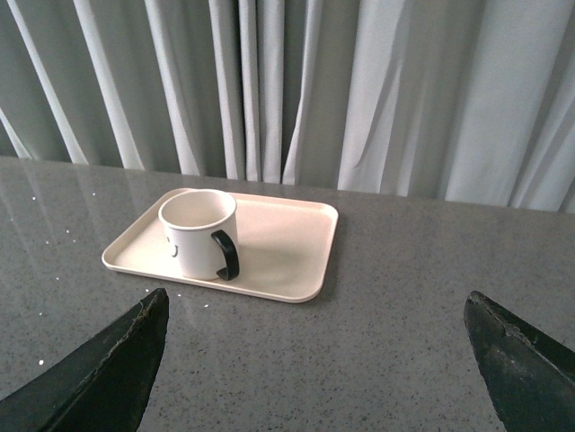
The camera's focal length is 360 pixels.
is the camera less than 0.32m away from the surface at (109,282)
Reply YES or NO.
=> NO.
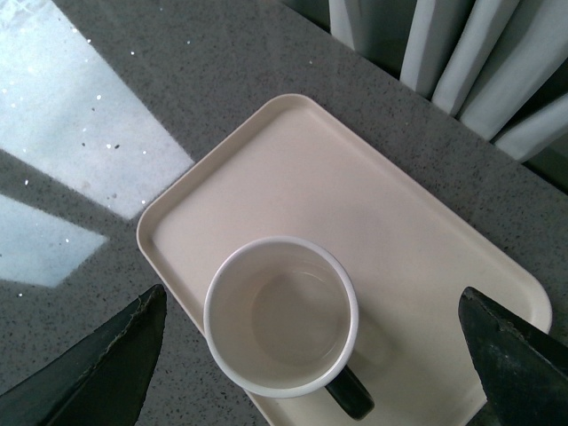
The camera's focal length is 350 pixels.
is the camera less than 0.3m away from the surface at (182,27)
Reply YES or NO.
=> NO.
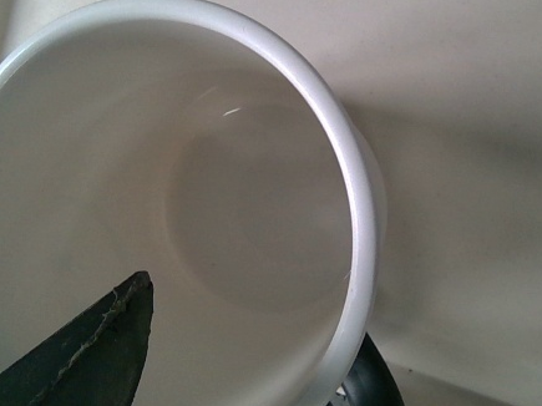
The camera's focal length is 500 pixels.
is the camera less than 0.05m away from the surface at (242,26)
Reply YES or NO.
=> NO.
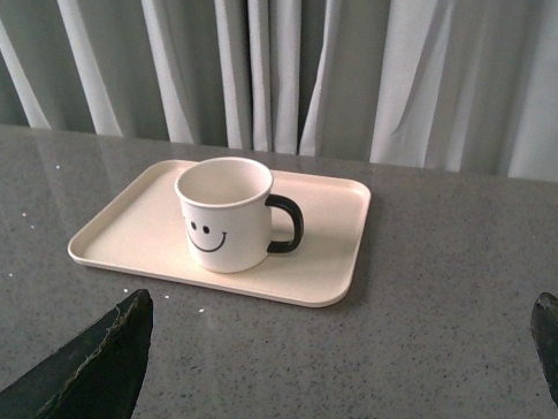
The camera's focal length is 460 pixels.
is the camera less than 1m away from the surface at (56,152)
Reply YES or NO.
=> YES.
